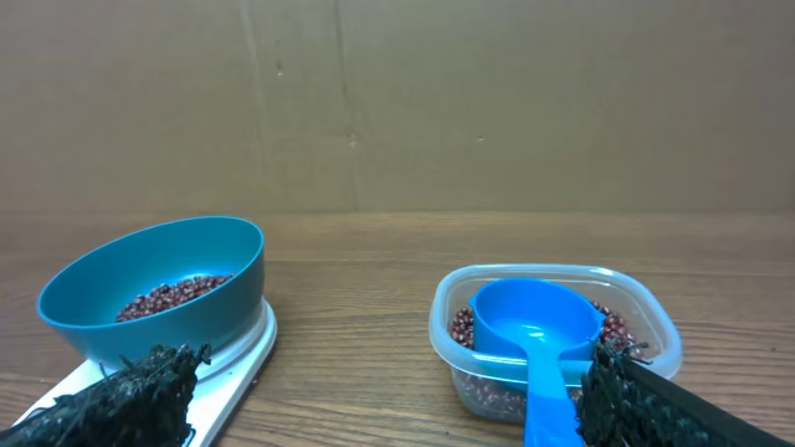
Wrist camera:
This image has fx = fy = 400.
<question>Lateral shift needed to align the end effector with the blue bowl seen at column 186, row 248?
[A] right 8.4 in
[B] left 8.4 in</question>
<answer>[B] left 8.4 in</answer>
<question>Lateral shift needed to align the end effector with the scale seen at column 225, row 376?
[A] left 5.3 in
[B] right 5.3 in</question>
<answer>[A] left 5.3 in</answer>
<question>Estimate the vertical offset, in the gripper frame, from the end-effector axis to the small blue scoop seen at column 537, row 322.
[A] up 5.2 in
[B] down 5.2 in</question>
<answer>[B] down 5.2 in</answer>
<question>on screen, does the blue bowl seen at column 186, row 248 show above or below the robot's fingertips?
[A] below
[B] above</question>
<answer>[B] above</answer>
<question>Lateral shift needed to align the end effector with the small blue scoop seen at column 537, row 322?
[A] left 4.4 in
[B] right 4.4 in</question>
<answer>[B] right 4.4 in</answer>
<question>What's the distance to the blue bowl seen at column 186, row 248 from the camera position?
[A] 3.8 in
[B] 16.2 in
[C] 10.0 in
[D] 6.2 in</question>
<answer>[B] 16.2 in</answer>
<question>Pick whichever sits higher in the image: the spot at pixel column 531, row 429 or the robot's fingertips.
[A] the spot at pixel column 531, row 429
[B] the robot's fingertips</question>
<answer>[B] the robot's fingertips</answer>
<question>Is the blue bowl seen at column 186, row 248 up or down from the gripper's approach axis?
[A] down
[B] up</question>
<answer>[A] down</answer>
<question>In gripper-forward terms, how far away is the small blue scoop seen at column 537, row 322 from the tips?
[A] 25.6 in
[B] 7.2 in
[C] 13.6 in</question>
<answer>[B] 7.2 in</answer>
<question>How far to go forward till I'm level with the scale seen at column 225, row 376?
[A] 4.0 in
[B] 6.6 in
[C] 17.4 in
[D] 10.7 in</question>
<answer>[B] 6.6 in</answer>
